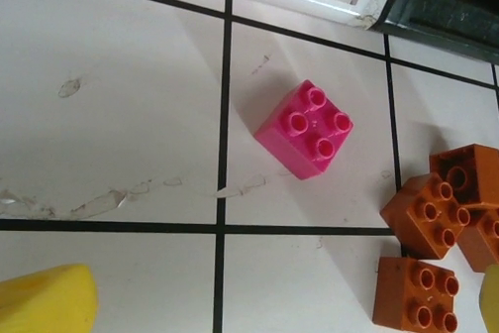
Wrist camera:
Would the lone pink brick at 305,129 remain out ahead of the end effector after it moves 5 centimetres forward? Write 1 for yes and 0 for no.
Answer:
1
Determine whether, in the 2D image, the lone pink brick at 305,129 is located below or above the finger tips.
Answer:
above
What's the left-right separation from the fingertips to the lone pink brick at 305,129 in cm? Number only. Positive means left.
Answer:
-0.8
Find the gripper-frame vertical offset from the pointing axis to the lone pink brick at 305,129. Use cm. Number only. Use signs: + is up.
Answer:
+0.3
